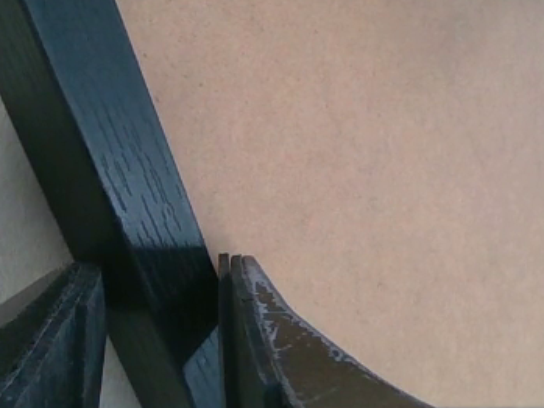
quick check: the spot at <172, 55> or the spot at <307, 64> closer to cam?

spot at <172, 55>

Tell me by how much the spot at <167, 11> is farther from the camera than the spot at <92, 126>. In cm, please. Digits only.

2.2

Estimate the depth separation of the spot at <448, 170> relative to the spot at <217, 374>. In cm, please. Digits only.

8.2

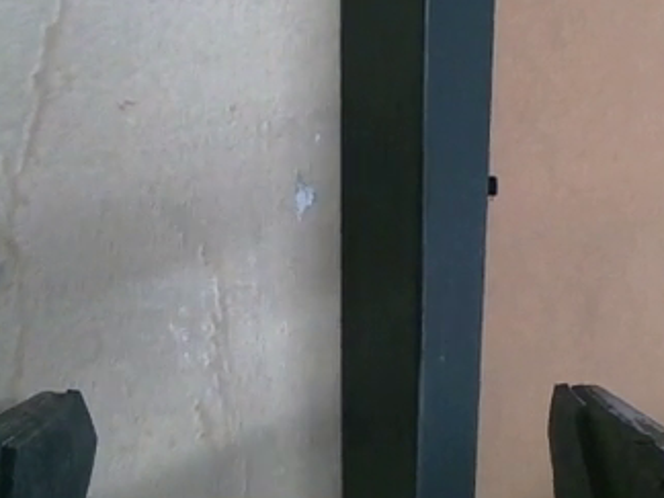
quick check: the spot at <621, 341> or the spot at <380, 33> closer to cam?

spot at <380, 33>

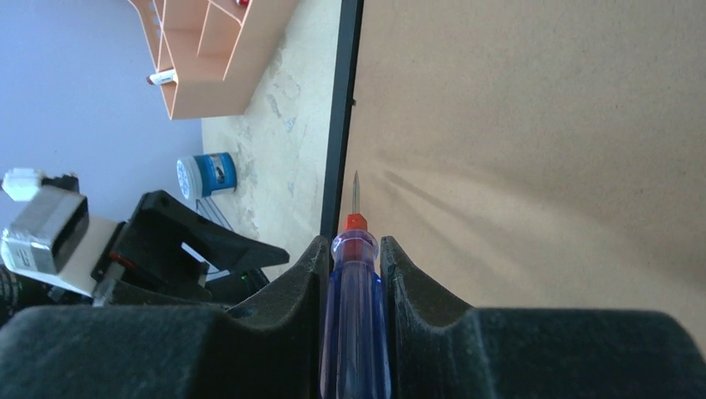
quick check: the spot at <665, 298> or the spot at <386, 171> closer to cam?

spot at <665, 298>

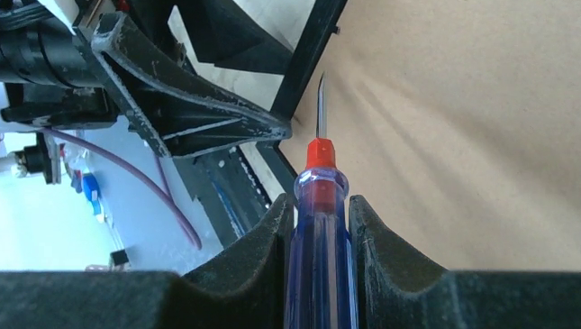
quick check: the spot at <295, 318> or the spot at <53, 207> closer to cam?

spot at <295, 318>

